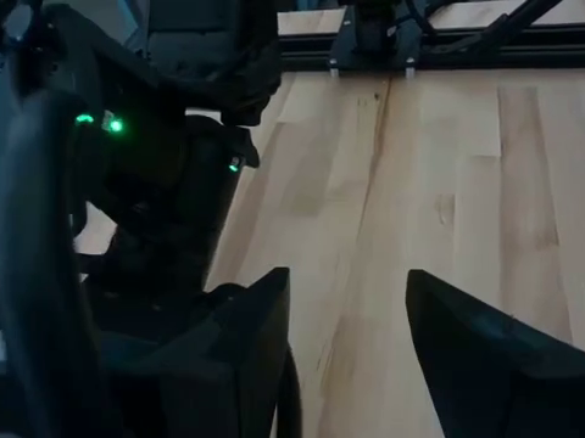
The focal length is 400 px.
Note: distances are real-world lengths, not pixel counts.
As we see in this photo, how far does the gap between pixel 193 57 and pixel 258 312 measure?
16.4cm

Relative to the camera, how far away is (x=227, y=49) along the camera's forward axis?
0.655 feet

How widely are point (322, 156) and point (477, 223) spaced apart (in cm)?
19.5

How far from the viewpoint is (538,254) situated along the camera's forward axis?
1.123ft

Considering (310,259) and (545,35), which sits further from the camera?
(545,35)

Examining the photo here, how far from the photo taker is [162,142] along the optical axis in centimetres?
18.4

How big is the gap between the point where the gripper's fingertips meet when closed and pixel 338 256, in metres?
0.281

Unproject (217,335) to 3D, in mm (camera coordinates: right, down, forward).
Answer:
(-13, 20, 68)

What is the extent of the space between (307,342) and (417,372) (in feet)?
0.307

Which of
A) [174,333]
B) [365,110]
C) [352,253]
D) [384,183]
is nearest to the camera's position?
[174,333]

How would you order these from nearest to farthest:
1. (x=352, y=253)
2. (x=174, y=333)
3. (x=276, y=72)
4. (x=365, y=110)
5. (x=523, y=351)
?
(x=523, y=351), (x=174, y=333), (x=276, y=72), (x=352, y=253), (x=365, y=110)

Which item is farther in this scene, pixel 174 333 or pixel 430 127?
pixel 430 127

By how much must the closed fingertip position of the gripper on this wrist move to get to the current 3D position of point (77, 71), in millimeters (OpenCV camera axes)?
(-92, -72, 33)

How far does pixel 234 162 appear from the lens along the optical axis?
0.714ft

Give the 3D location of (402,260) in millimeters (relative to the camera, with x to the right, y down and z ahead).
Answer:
(105, 40, 368)

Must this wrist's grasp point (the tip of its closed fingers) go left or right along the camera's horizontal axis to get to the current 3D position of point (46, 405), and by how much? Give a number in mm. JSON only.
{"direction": "left", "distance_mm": 39}

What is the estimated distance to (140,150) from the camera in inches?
6.79

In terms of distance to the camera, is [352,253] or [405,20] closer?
[352,253]

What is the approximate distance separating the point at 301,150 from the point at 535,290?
0.299m

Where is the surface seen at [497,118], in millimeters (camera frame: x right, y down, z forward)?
(247, -121, 458)

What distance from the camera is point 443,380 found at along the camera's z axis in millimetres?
82

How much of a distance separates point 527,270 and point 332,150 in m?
0.253

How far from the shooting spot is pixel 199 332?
0.069 m

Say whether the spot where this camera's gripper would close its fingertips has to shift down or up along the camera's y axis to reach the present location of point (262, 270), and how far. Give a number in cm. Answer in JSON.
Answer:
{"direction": "down", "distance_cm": 3.1}

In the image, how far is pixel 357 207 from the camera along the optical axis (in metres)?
0.420

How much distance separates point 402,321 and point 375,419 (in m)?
0.082

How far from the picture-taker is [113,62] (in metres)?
0.162
